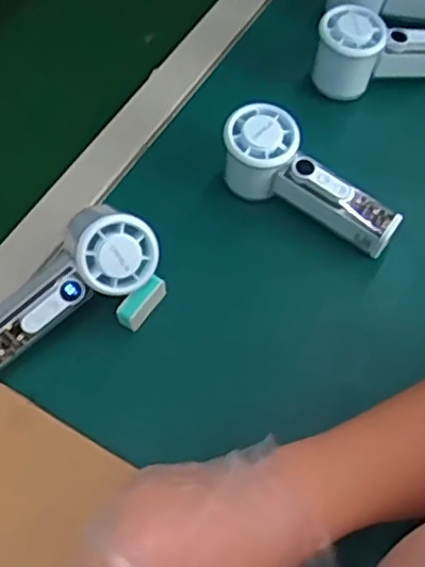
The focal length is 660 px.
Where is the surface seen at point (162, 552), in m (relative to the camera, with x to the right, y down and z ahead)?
(-0.022, 0.118, 0.286)

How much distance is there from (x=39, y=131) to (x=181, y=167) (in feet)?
3.25

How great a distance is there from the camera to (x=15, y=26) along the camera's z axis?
135.5 centimetres

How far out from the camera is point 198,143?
2.030 feet

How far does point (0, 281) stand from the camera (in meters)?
0.56

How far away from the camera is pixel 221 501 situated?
1.006 feet

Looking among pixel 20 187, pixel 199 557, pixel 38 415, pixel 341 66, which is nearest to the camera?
pixel 199 557

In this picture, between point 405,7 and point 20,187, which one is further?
point 20,187

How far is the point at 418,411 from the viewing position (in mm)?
379

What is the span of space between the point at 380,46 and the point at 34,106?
1.07 m

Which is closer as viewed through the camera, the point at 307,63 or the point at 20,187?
the point at 307,63

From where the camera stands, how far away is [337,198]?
49.8 centimetres

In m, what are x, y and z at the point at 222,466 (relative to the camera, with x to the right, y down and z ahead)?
(0.005, 0.091, 0.325)

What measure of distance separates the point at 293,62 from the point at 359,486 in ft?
1.36

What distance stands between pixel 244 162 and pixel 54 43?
3.275 feet

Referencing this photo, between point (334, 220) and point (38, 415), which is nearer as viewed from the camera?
point (38, 415)

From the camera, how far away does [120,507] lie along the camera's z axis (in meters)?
0.29

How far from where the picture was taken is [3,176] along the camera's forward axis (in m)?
1.55

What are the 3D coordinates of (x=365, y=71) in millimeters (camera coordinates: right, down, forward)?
(131, -179, 563)

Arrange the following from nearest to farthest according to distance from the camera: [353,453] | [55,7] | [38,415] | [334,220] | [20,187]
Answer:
1. [353,453]
2. [38,415]
3. [334,220]
4. [55,7]
5. [20,187]

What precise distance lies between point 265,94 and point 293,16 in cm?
7.5

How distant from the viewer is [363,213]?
0.50m

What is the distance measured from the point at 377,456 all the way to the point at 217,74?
39.6cm
